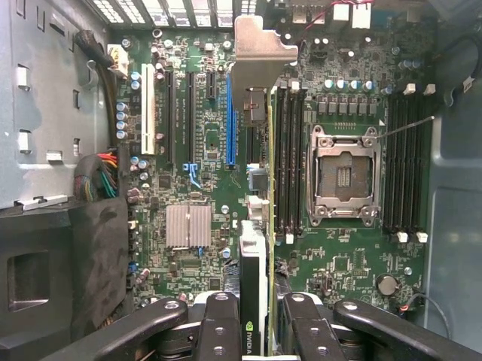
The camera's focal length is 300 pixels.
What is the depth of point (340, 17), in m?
0.268
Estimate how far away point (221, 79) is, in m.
0.296
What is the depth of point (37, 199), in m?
0.188
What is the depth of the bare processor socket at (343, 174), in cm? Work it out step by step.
True size ≈ 8.4 cm
Opposite edges: (342, 217), (344, 135)
Size in the image = √((344 - 342)² + (217 - 135)²) = 82 px
Distance from the camera = focal length × true size / size in the image = 300 × 8.4 / 82 = 30.7 cm
